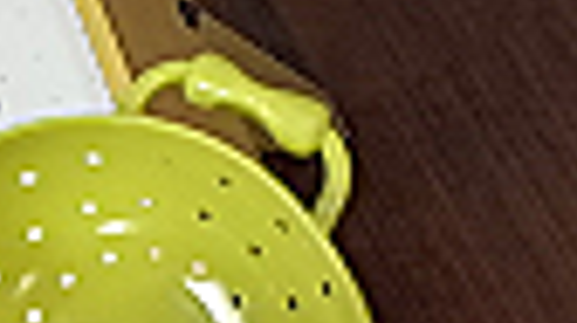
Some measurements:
spatial distance the spot at pixel (99, 3) to the yellow-green perforated bowl at (85, 292) - 14 cm
the yellow-green perforated bowl at (85, 292) depth - 21 cm
the spot at pixel (504, 250) z-depth - 97 cm
